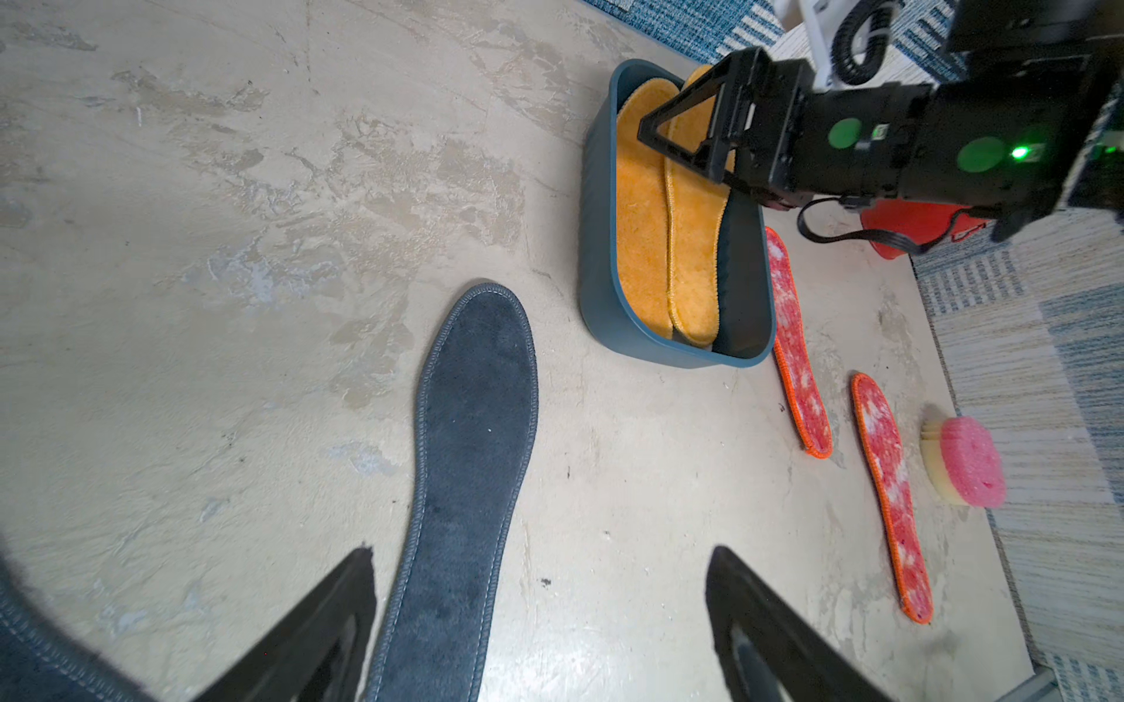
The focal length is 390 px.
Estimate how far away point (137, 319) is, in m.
0.20
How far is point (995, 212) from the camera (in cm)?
20.2
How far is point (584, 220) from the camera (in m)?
0.32
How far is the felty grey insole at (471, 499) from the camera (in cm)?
23.8
